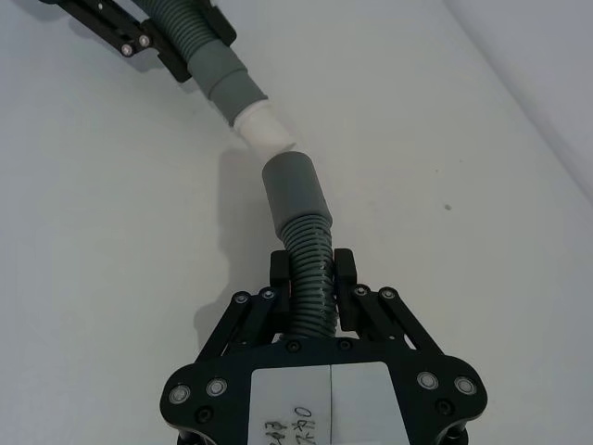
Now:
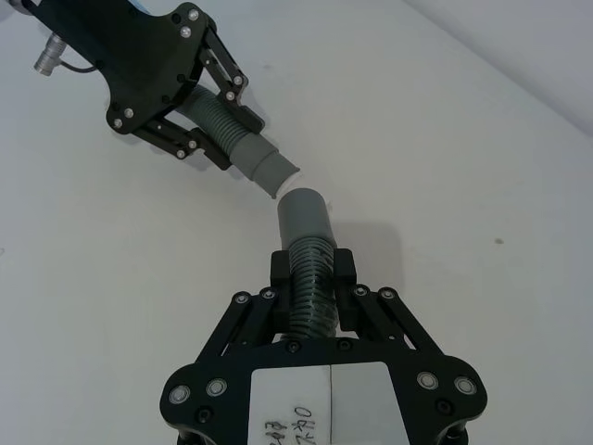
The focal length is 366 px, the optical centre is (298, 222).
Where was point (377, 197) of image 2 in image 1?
[337, 143]
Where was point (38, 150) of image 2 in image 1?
out of view
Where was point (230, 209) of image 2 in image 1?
[178, 128]
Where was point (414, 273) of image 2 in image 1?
[364, 226]
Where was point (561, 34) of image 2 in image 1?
[526, 11]
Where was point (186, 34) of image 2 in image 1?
out of view
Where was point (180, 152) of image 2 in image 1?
[126, 47]
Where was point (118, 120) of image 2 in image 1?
out of view
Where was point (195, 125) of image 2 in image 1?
[146, 15]
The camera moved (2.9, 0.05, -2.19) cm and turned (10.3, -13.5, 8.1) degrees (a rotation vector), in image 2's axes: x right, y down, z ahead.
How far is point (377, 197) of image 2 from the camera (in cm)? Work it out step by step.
Match in image 1: (337, 143)
Lens distortion: small
Without the rotation = (337, 143) rotated by (-10.3, 13.5, -8.1) degrees = (419, 197)
Shift in x = 419 - 377 = 42 px
Pixels from centre = 419 - 298 = 121 px
Depth = (focal length · move right - pixels from centre · move ahead) / shift = (366 · 2.9 - 121 · (-2.19)) / 42 = (1061.4 - (-264.99)) / 42 = 1326.39 / 42 = 31.6 cm
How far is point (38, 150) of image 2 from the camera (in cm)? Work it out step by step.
Match in image 1: out of view, so can't triangulate
Estimated depth ≈ 33.0 cm
